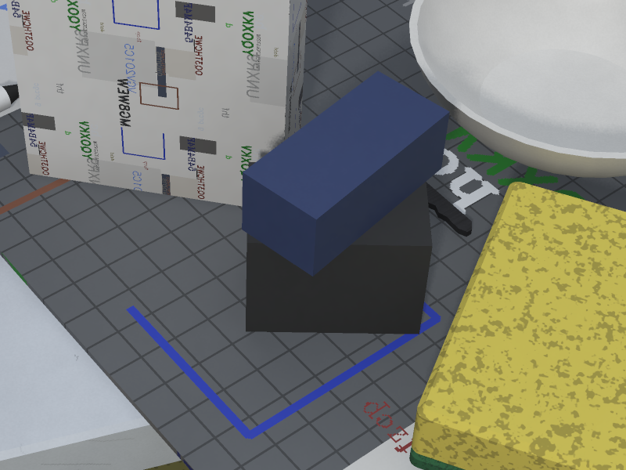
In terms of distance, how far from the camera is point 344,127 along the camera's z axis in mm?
452

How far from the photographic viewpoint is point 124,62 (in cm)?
48.1

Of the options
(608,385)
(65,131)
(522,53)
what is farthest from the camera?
(522,53)

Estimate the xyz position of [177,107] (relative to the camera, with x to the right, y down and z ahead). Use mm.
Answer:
(-46, -43, 492)

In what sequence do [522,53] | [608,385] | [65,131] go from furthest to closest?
1. [522,53]
2. [65,131]
3. [608,385]

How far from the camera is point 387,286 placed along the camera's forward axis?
1.528 feet

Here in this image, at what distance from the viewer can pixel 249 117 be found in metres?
0.489

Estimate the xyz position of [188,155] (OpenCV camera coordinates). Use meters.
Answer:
(-0.044, -0.028, 0.507)

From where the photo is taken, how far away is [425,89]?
570 mm

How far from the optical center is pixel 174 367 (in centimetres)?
46.9

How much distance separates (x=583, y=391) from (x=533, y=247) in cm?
6.0

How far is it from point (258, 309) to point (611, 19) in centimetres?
20.9

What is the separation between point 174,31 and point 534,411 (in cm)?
16.6

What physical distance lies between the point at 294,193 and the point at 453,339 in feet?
0.222

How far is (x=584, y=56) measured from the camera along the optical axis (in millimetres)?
582

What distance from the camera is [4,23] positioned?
0.588 m

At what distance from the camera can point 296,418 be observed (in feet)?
1.500

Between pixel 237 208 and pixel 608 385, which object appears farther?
pixel 237 208

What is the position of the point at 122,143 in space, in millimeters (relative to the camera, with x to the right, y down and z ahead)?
(-67, -32, 508)

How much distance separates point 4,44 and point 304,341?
19.2 centimetres

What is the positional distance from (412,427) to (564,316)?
0.193ft

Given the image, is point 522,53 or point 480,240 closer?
point 480,240
